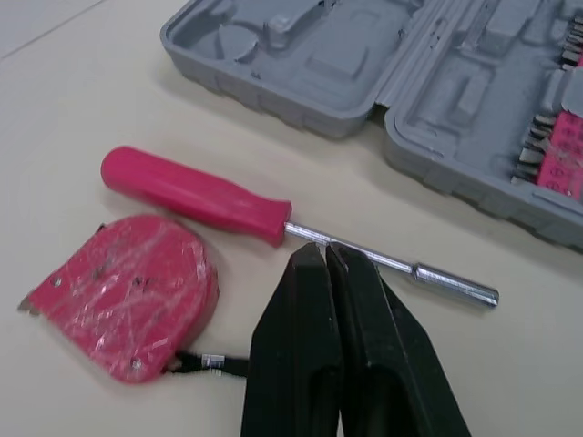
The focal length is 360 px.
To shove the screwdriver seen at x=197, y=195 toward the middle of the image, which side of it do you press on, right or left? left
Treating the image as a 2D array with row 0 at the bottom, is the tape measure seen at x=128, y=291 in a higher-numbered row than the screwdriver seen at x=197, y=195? no
